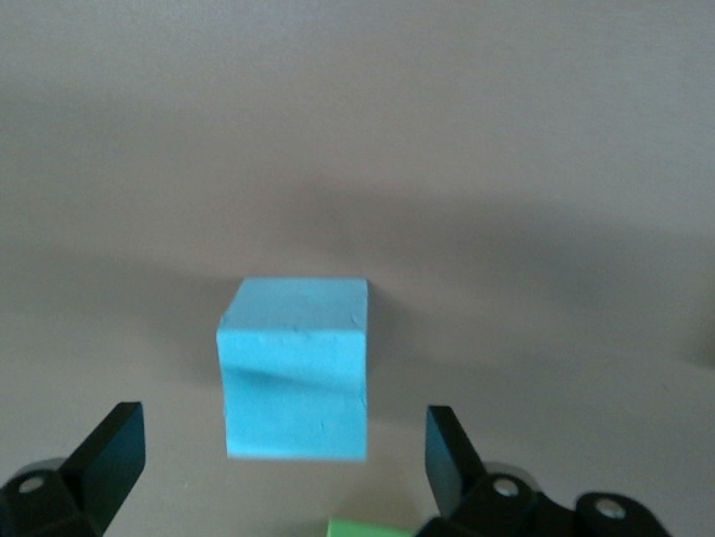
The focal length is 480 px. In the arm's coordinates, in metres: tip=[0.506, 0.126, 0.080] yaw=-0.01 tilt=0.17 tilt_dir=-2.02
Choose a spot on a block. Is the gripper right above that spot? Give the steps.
Block: pixel (291, 337)
Spot straight below the gripper: (296, 380)
Error right in the image ~ -0.002 m
Error up in the image ~ 0.018 m
Image right, in the arm's axes = (cos(yaw), sin(yaw)) = (cos(-0.01), sin(-0.01)) = (1.000, -0.010)
Image up, in the arm's axes = (-sin(yaw), cos(yaw)) = (0.010, 1.000)
Move = error right * image right + error up * image up = -0.002 * (1.000, -0.010) + 0.018 * (0.010, 1.000) = (-0.002, 0.018) m
Target = tip + move = (0.506, 0.126) + (-0.002, 0.018) = (0.504, 0.144) m
Distance to move = sqrt((-0.002)**2 + 0.018**2) = 0.018 m
Lined up (within 0.02 m)? 0.018 < 0.02, so yes
